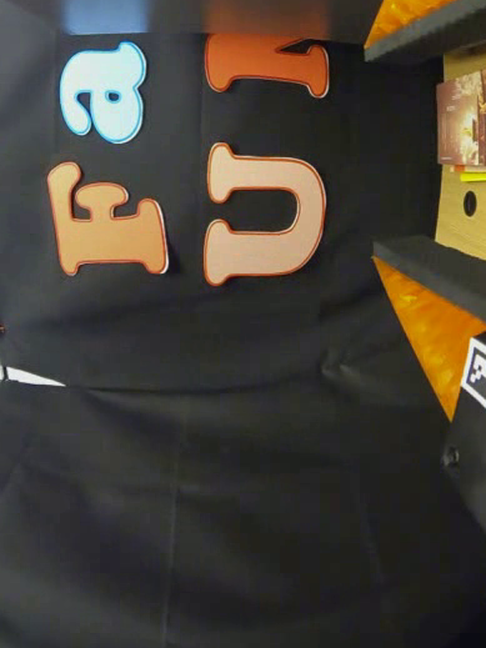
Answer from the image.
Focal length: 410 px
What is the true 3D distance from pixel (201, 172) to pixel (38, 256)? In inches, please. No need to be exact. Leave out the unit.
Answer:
22
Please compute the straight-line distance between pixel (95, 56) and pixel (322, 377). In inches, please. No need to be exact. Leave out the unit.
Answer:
40
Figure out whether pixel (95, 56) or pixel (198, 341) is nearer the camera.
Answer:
pixel (95, 56)
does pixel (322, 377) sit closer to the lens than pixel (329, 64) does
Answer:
No
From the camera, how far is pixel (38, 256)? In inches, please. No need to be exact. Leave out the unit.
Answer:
37
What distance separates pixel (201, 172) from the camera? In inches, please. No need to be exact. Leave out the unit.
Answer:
32
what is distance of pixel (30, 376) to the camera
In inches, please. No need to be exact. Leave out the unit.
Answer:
42
